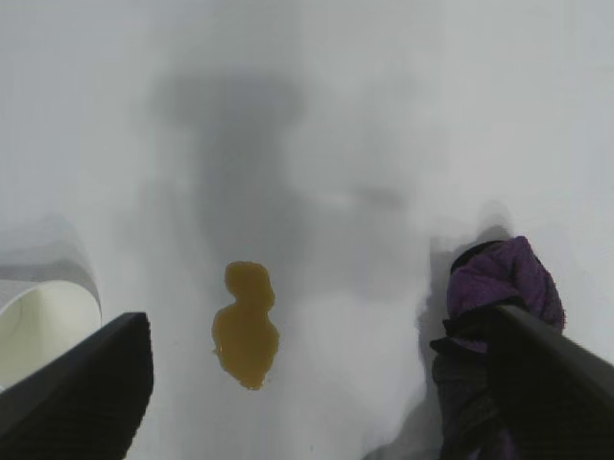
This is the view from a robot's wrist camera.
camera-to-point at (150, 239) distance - 319 millimetres
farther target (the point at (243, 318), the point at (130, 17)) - the point at (130, 17)
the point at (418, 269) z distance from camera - 261 millimetres
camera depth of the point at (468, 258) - 239 millimetres
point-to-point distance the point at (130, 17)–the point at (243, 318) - 218 millimetres
